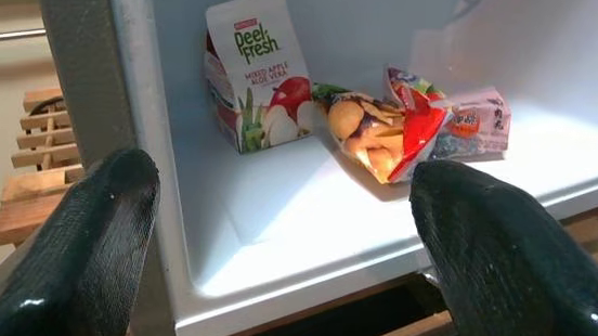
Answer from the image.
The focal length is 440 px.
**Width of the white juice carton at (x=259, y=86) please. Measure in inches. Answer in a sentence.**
The estimated width of the white juice carton at (x=259, y=86) is 3.1 in.

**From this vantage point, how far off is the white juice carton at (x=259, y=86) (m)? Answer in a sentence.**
The white juice carton at (x=259, y=86) has a depth from the camera of 0.342 m.

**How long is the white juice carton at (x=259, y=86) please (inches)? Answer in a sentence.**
Taking its longest dimension, the white juice carton at (x=259, y=86) measures about 4.6 in.

